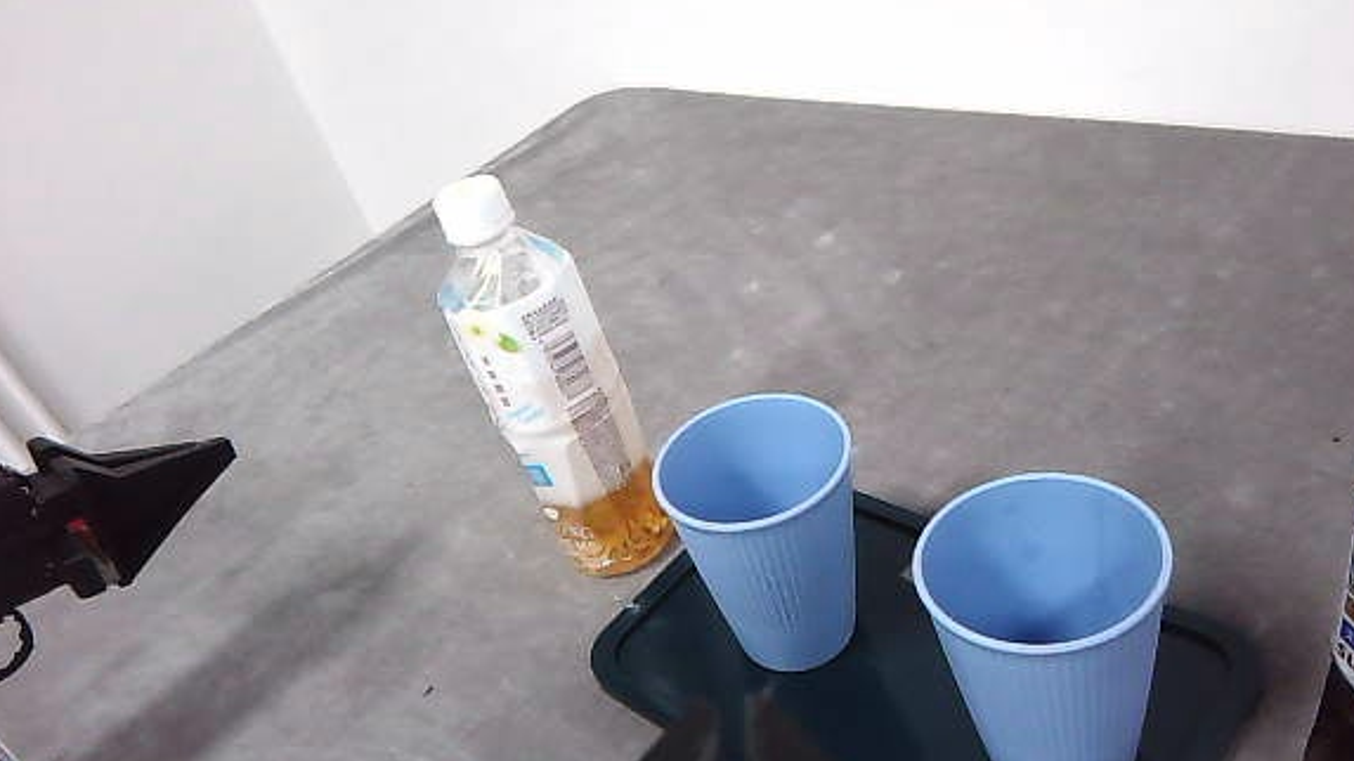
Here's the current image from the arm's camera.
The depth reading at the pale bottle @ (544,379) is 0.467 meters.
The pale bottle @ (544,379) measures 0.061 meters across.
